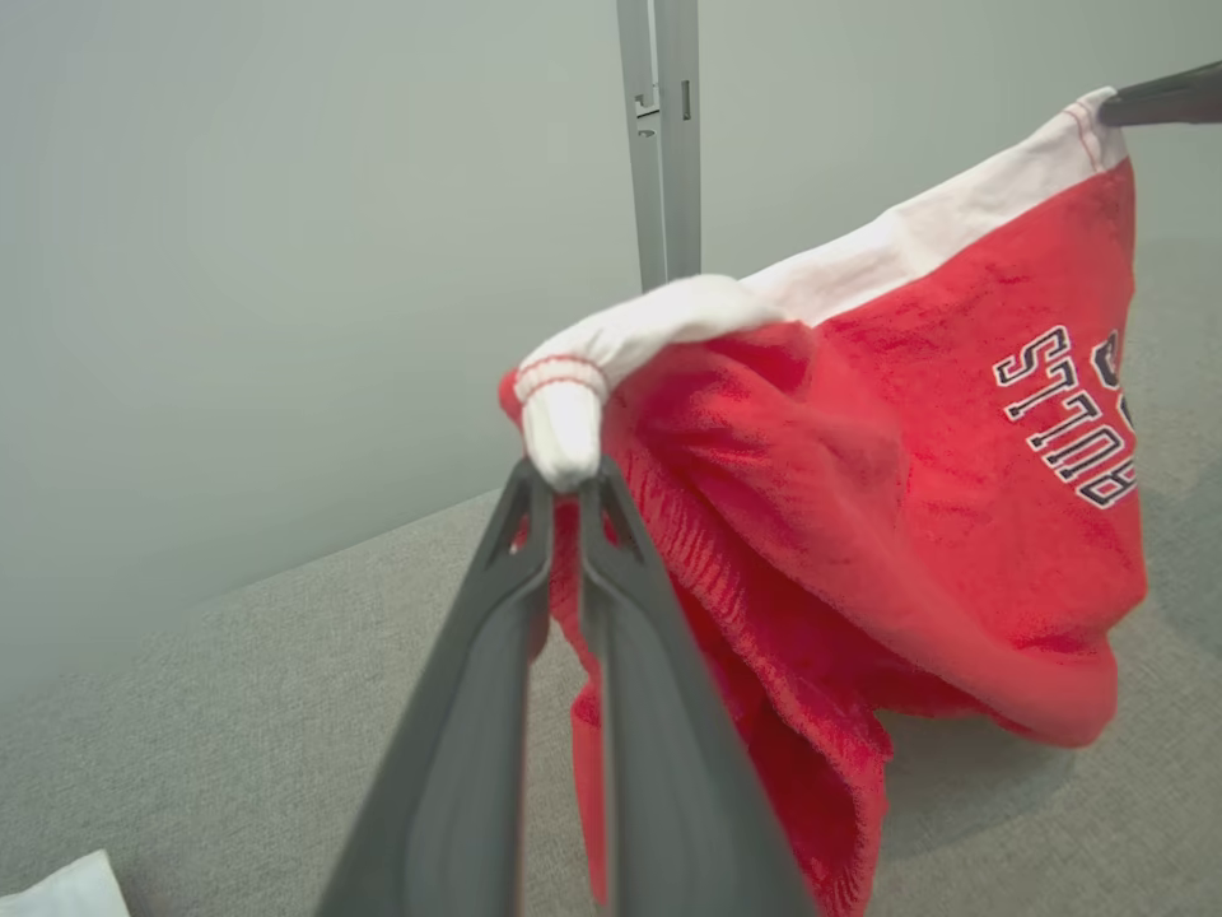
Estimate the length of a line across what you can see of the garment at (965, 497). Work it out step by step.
True span ≈ 18.2 cm
Edges: (807, 252), (1108, 718)
Span in pixels = √((1108 - 807)² + (718 - 252)²) = 555 px
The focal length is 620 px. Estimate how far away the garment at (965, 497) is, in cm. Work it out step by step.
Depth = focal length · true span / span in pixels = 620 · 18.2 / 555 = 20.3 cm
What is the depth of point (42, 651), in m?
0.649
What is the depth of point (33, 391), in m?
0.514
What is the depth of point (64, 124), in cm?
43.1
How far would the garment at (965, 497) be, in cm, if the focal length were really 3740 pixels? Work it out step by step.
Depth = focal length · true span / span in pixels = 3740 · 18.2 / 555 = 122.6 cm
